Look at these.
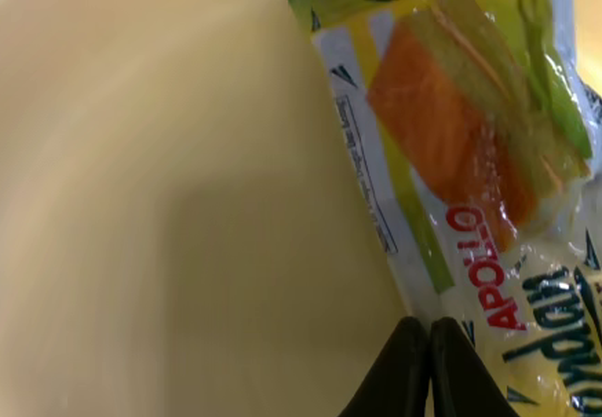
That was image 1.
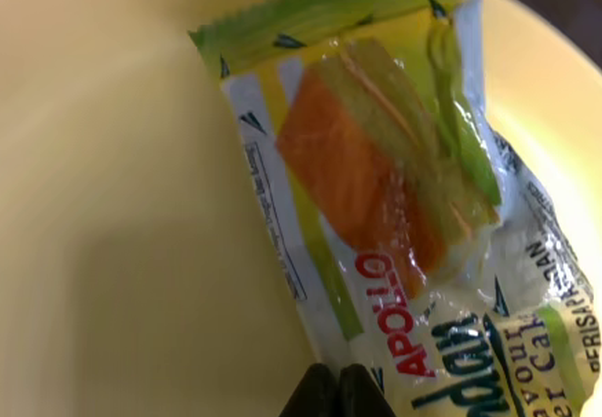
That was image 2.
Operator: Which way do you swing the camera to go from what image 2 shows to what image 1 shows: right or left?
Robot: left
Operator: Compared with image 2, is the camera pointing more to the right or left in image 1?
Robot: left
